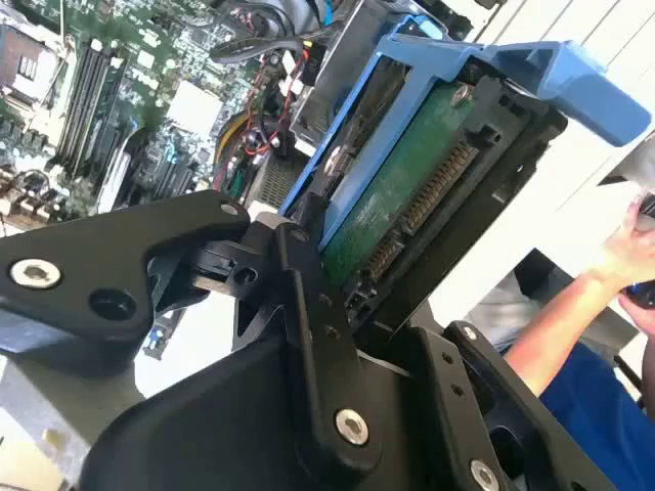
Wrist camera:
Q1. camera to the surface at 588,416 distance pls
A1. I'd say 75.9 centimeters.

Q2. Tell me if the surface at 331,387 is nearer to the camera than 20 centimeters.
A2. Yep.

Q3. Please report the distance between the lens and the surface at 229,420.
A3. 6.2 centimeters from the camera.

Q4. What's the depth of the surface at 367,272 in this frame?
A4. It's about 11.0 centimeters away.

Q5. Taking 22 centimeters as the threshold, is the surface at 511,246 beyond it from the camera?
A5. Yep.

